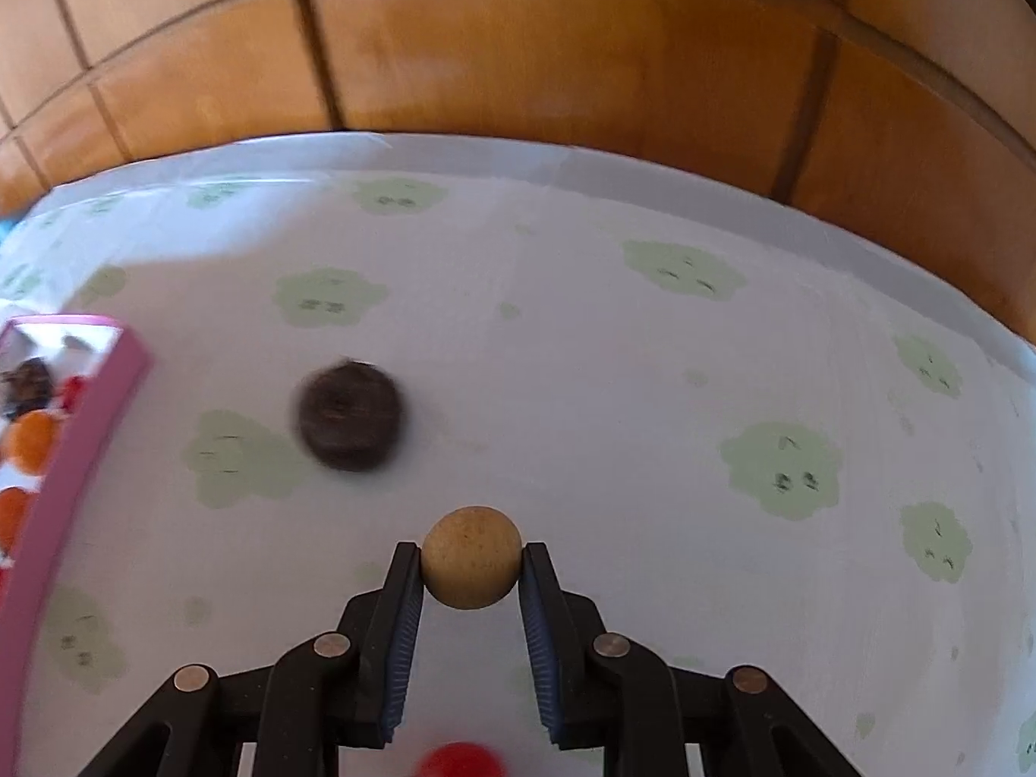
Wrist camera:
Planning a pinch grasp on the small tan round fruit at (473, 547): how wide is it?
0.025 meters

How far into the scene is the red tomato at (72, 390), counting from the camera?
0.186 meters

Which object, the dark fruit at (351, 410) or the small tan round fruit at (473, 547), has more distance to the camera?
the dark fruit

